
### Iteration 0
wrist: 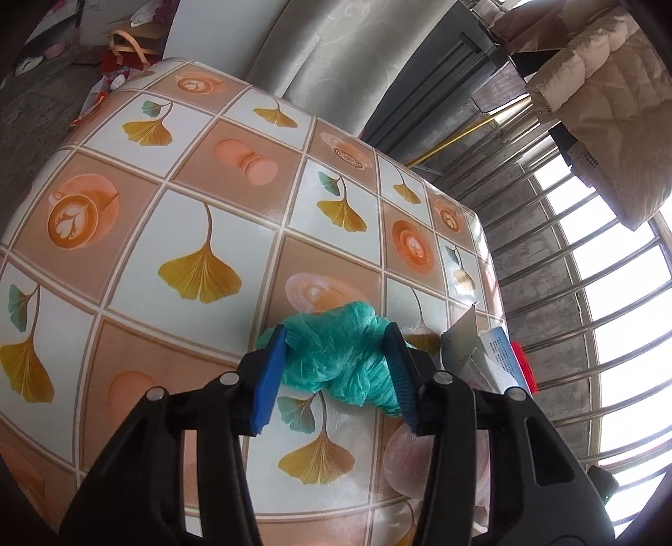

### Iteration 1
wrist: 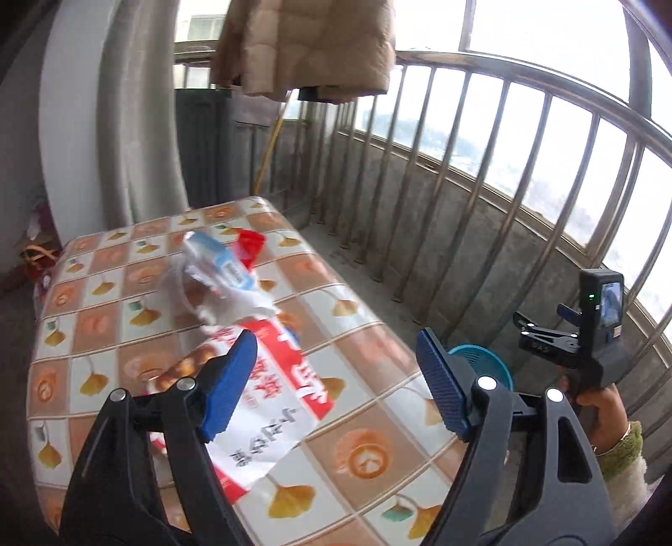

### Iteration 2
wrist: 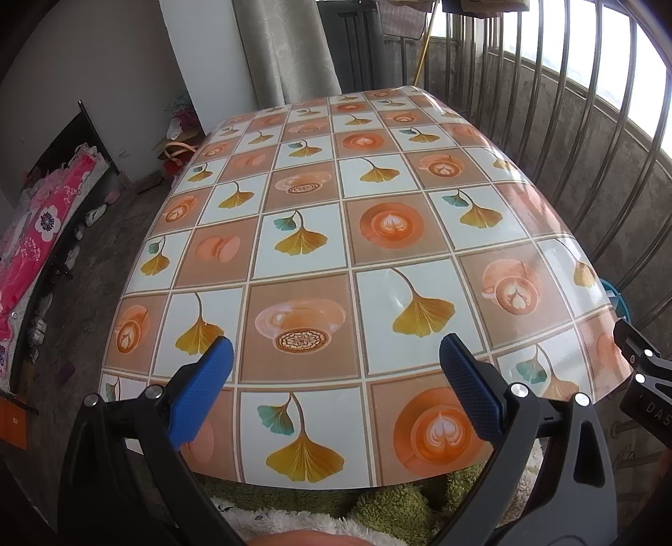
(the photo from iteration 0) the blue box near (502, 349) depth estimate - 158 mm
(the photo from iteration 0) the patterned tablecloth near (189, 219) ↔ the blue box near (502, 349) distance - 242 mm
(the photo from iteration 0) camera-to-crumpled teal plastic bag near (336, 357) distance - 120 mm
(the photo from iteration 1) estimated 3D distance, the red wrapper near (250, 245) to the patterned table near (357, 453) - 341 mm
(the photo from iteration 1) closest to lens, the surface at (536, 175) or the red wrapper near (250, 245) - The red wrapper near (250, 245)
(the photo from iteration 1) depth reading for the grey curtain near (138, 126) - 588 mm
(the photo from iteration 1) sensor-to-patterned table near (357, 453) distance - 212 mm
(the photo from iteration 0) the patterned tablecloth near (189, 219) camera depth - 150 mm
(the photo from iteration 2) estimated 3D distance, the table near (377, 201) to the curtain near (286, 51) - 874 mm
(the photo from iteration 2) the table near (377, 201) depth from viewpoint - 282 mm
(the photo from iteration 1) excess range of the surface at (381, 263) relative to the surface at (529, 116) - 710 mm
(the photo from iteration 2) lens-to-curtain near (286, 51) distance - 695 mm
